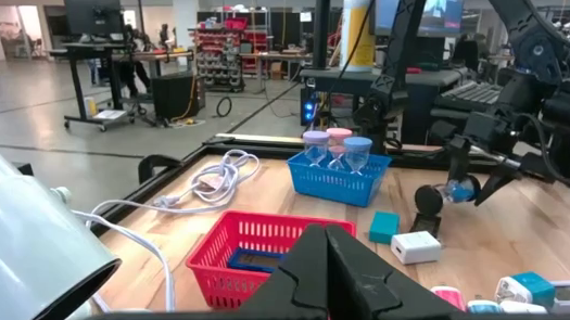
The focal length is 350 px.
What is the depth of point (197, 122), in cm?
440.2
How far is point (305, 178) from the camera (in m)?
0.579
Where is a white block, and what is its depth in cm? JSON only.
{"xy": [416, 247], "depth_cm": 41.0}
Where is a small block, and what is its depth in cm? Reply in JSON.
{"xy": [387, 220], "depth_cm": 48.5}
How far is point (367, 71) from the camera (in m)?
1.086
